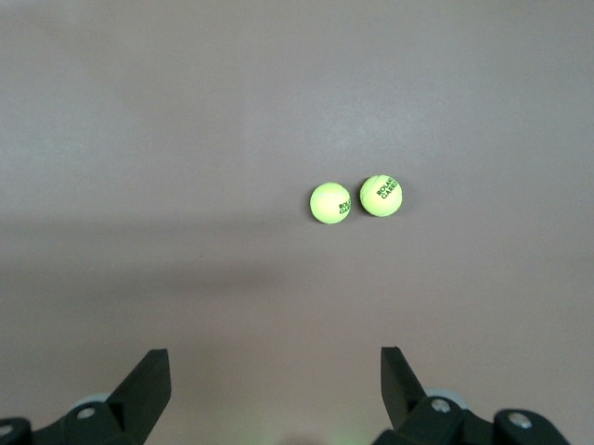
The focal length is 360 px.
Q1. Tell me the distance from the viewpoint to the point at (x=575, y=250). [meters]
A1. It's roughly 0.642m from the lens.

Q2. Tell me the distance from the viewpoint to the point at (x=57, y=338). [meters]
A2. It's roughly 0.683m from the lens.

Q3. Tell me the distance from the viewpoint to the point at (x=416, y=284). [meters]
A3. It's roughly 0.658m from the lens.

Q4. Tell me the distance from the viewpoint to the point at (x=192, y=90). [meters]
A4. It's roughly 0.607m from the lens.

